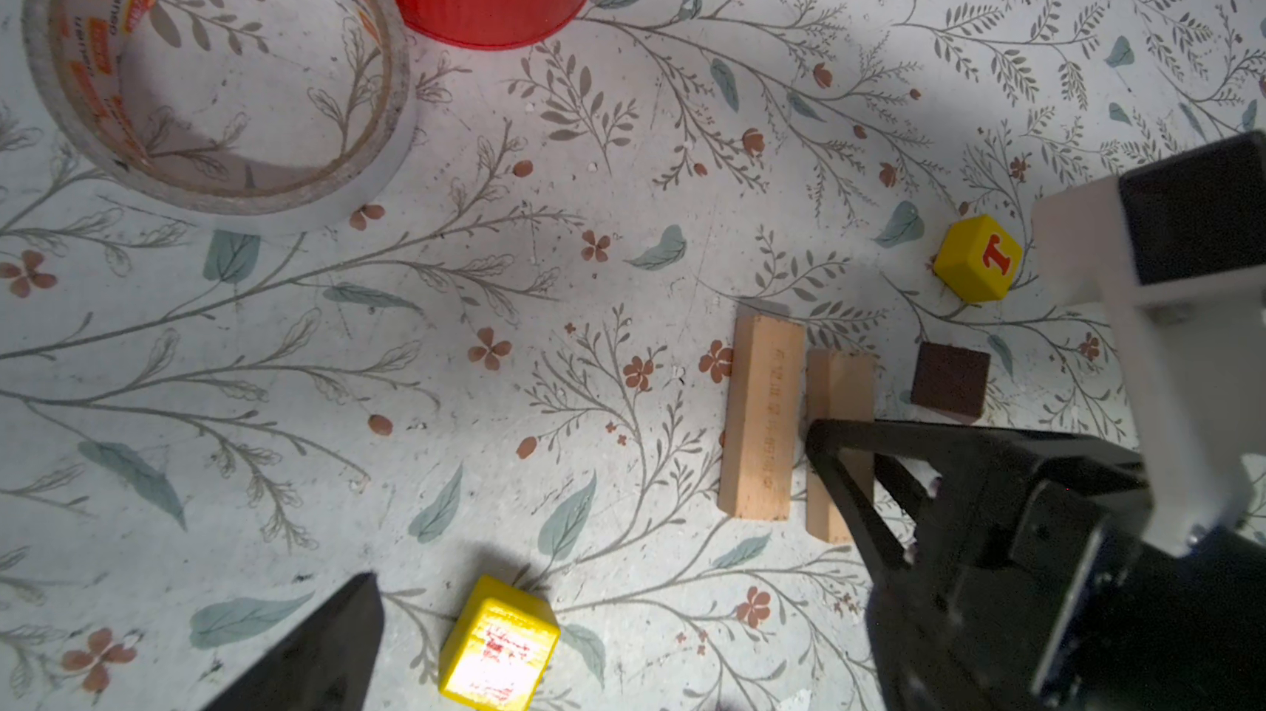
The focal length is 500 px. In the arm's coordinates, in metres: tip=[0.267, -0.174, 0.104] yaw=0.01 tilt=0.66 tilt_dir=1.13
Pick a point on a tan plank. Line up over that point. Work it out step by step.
Tan plank: pixel (763, 399)
Going straight down, the gripper lands at: (535, 498)
Error right in the image ≈ 0.087 m
Error up in the image ≈ 0.033 m
Image right, in the arm's axes = (cos(yaw), sin(yaw)) = (cos(0.01), sin(0.01)) = (1.000, 0.010)
Image up, in the arm's axes = (-sin(yaw), cos(yaw)) = (-0.010, 1.000)
Move = error right * image right + error up * image up = 0.087 * (1.000, 0.010) + 0.033 * (-0.010, 1.000) = (0.087, 0.034) m
New position = tip + move = (0.267, -0.174) + (0.087, 0.034) = (0.354, -0.140) m
Length of the move = sqrt(0.087^2 + 0.034^2) = 0.093 m
Lined up already (within 0.02 m)? 0.093 >= 0.02, so no
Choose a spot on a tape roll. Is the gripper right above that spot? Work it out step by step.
Tape roll: pixel (216, 35)
Going straight down, the gripper lands at: (535, 498)
Error right in the image ≈ -0.106 m
Error up in the image ≈ 0.143 m
Image right, in the arm's axes = (cos(yaw), sin(yaw)) = (cos(0.01), sin(0.01)) = (1.000, 0.010)
Image up, in the arm's axes = (-sin(yaw), cos(yaw)) = (-0.010, 1.000)
Move = error right * image right + error up * image up = -0.106 * (1.000, 0.010) + 0.143 * (-0.010, 1.000) = (-0.107, 0.142) m
New position = tip + move = (0.267, -0.174) + (-0.107, 0.142) = (0.160, -0.032) m
Length of the move = sqrt((-0.107)^2 + 0.142^2) = 0.178 m
Lined up (within 0.02 m)? 0.178 >= 0.02, so no
